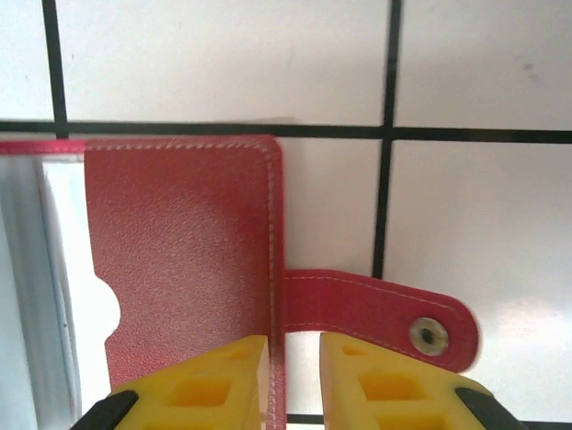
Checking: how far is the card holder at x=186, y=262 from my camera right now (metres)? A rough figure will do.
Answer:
0.11 m, roughly.
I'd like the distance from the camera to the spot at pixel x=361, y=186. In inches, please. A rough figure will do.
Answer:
The camera is 4 in from the spot at pixel x=361, y=186.
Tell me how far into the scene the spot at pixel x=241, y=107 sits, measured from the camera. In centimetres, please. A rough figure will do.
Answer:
11 cm.
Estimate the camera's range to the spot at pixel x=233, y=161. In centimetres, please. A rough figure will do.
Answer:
The depth is 10 cm.
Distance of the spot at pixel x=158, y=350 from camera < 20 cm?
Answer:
Yes
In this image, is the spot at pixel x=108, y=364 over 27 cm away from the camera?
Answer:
No
